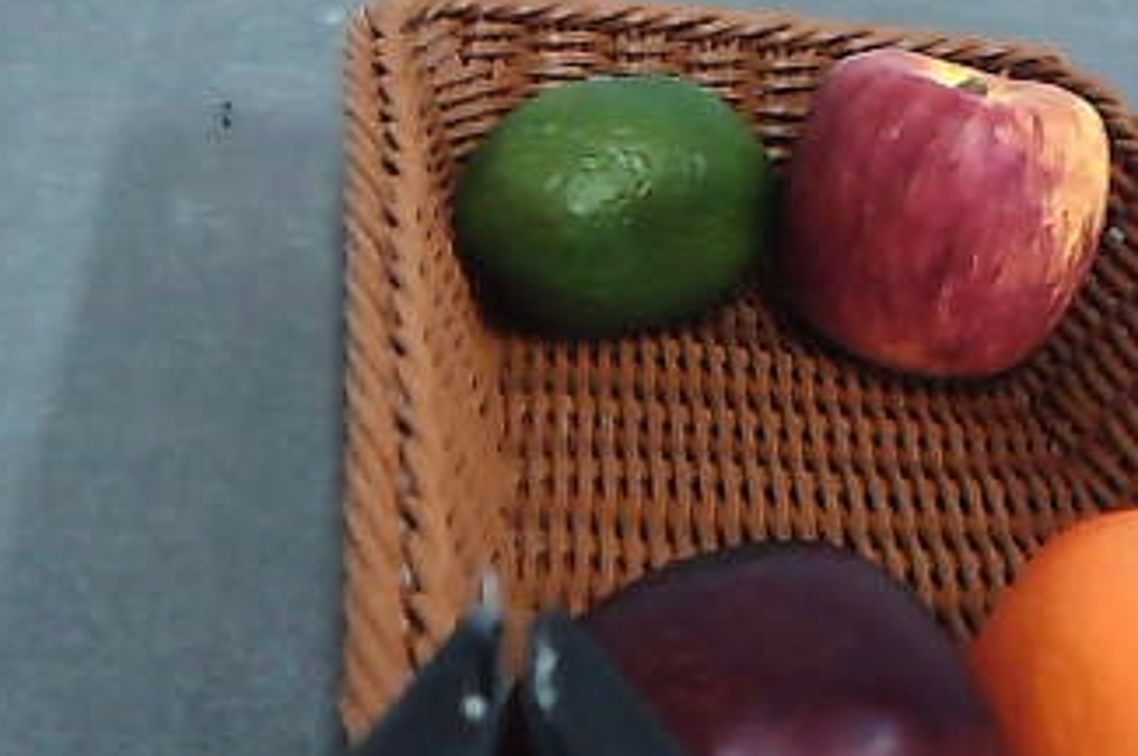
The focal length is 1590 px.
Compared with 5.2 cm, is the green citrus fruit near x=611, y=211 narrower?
No.
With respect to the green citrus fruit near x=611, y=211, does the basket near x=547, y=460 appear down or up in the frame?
Down.
